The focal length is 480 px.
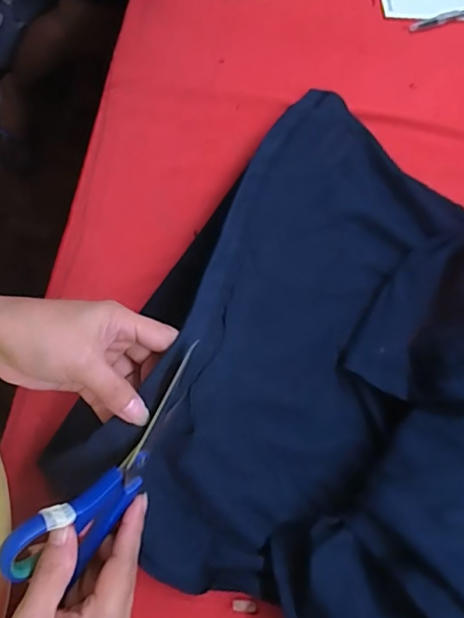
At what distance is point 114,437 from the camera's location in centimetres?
30.1

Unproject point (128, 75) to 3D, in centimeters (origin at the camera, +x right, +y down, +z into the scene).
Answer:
(-12.0, -25.6, 49.1)

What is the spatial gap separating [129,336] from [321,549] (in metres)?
0.204

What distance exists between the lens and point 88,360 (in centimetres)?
26.8

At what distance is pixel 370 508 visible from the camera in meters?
0.370

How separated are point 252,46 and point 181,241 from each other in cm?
26.1

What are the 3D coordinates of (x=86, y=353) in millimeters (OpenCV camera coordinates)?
(-90, 24, 269)

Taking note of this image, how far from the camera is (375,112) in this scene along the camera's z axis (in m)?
0.570

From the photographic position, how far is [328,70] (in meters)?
0.563

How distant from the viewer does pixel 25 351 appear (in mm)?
256

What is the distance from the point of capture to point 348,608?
346 mm

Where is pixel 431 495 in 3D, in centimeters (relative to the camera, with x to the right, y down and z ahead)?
(11.5, 11.7, 36.3)

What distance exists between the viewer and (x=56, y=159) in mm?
1245

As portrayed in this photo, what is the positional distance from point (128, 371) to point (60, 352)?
0.231ft

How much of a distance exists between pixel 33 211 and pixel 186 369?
45.01 inches

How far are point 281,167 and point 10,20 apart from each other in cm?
115.6

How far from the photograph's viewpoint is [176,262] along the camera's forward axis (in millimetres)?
456

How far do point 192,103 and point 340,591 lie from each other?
1.461ft
